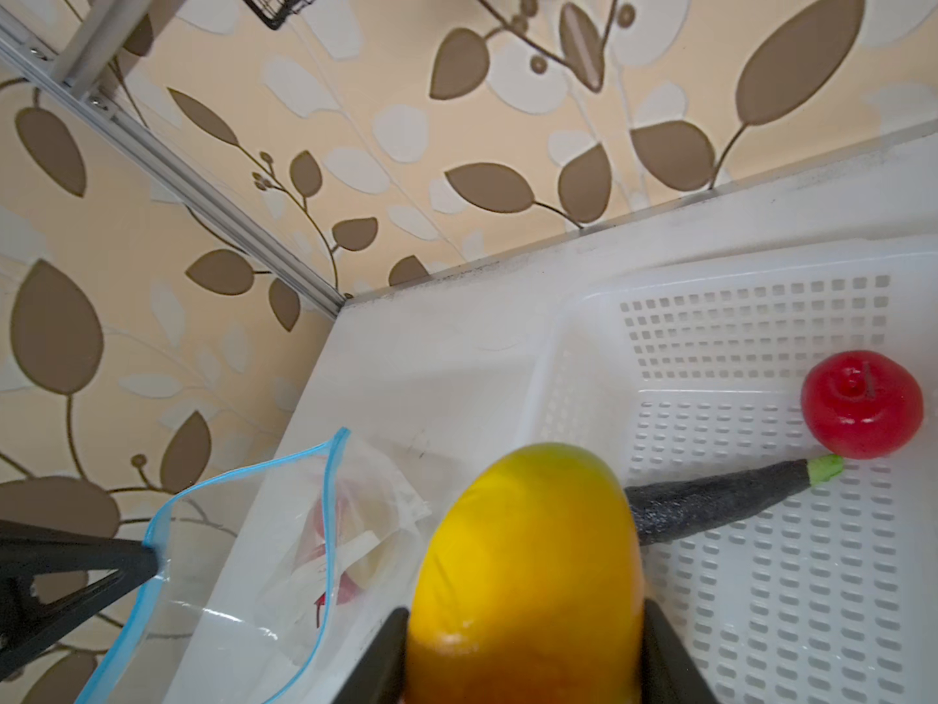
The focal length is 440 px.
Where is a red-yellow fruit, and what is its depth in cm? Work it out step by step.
Pixel: (529, 589)
Endpoints: (411, 610), (643, 618)
Size in the image = √((643 - 411)² + (618 - 610)²) = 232 px
Actual size ≈ 4.2 cm
Distance from the camera = focal length · actual size / size in the image = 440 · 4.2 / 232 = 8.0 cm
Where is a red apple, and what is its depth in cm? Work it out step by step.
Pixel: (862, 403)
Endpoints: (862, 351), (862, 459)
Size in the image = 459 - 351 = 108 px
Actual size ≈ 6.1 cm
Distance from the camera = focal length · actual size / size in the image = 440 · 6.1 / 108 = 24.9 cm
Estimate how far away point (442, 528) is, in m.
0.09
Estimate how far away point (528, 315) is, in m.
0.53
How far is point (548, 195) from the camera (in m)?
0.56
